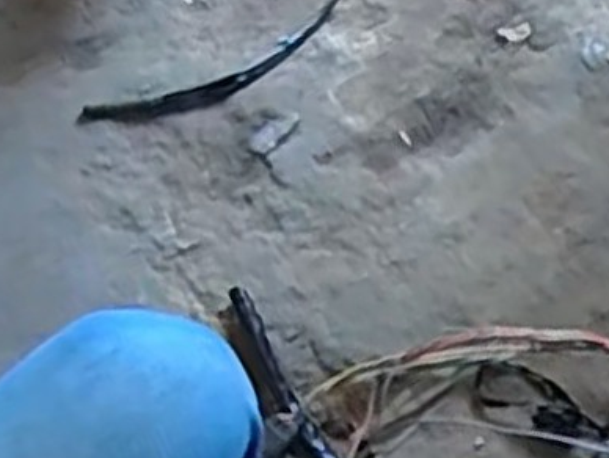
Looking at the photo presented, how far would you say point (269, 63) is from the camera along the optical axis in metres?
1.035

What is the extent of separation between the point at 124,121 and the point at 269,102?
12.8cm

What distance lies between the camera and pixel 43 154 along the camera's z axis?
0.959 meters

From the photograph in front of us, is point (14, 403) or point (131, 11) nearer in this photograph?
point (14, 403)

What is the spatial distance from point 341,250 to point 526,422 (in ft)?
0.670

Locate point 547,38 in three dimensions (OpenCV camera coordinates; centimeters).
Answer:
(22.7, -17.9, 104.9)

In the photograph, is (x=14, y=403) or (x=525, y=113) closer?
(x=14, y=403)

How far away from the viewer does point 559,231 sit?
938 millimetres

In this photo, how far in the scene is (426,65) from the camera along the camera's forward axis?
3.403 feet

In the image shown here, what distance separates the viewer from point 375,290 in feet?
2.969

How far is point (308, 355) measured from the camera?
2.882ft

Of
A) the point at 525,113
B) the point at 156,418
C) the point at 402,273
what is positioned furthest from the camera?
the point at 525,113

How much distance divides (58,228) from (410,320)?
294mm

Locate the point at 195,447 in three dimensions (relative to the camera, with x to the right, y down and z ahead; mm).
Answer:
(-44, 88, 453)

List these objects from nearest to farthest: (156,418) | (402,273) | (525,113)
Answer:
(156,418), (402,273), (525,113)

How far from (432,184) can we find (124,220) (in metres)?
0.264

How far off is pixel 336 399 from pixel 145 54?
378 millimetres

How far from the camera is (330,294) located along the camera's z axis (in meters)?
0.903

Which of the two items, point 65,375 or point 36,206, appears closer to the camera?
point 65,375

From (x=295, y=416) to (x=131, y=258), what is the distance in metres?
0.186

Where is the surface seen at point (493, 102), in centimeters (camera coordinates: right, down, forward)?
(17.2, -11.5, 101.7)

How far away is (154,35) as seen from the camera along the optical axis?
1.047 m

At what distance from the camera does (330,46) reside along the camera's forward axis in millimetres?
1049
